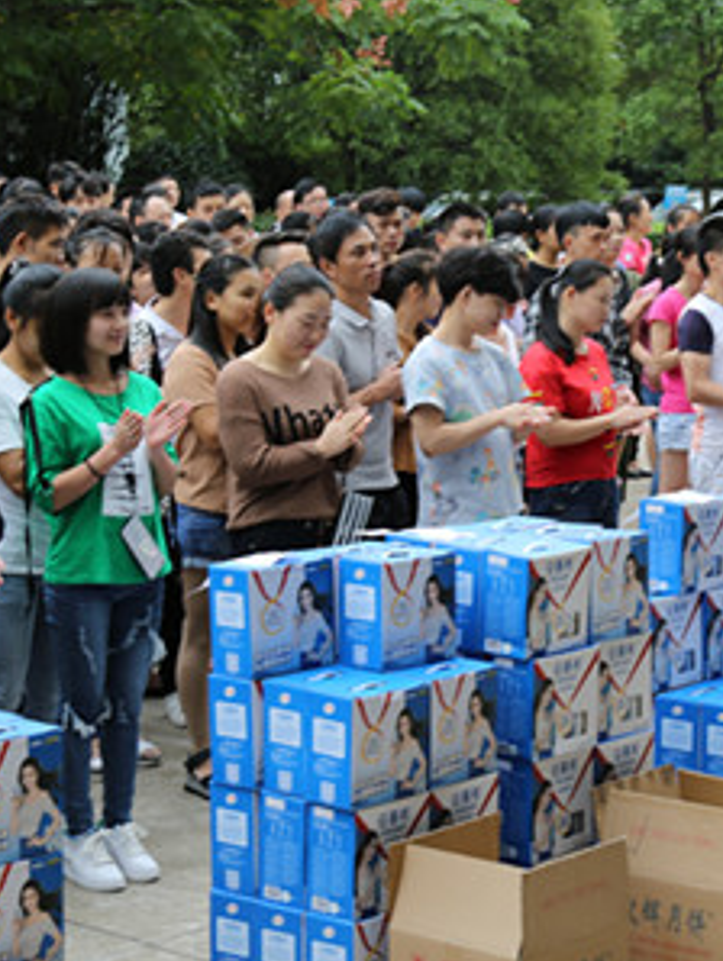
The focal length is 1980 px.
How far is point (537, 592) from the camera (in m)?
4.96
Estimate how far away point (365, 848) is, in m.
4.58
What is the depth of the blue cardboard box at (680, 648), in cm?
580.5
